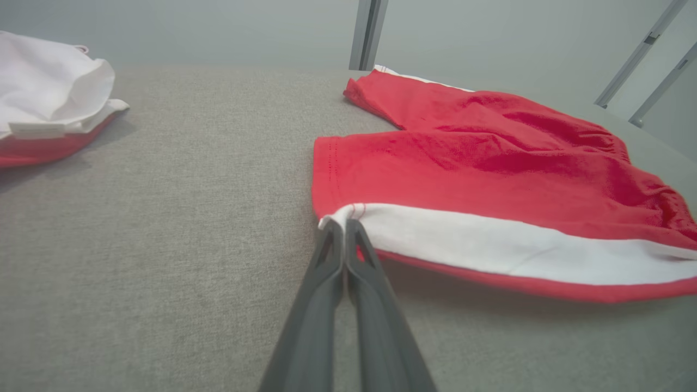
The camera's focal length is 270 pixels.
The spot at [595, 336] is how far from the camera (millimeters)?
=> 165
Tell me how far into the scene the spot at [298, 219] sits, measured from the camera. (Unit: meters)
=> 0.175
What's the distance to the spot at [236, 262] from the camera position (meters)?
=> 0.148
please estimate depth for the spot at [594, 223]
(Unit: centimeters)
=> 18.5
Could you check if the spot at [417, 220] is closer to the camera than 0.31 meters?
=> yes
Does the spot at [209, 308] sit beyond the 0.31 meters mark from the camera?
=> no
